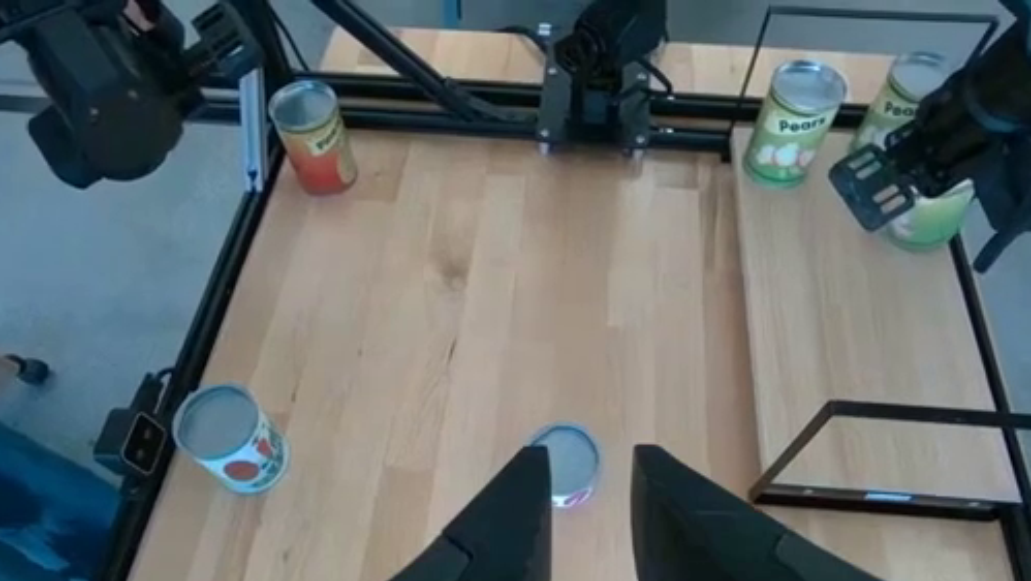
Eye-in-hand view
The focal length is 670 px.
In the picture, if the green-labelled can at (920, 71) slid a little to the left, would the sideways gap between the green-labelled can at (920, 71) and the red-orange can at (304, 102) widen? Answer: no
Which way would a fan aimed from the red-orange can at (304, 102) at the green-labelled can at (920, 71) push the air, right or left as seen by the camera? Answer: right
